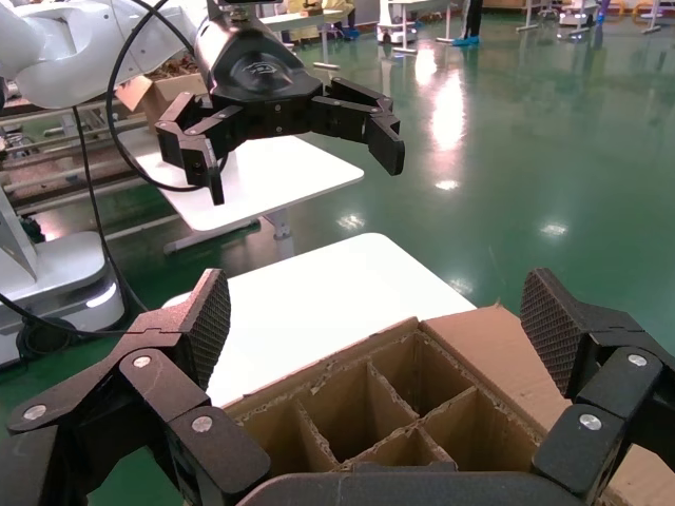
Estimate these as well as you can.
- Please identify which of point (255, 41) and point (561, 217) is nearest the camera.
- point (255, 41)
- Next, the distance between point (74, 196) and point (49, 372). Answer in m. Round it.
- 0.9 m
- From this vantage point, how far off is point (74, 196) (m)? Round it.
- 2.3 m
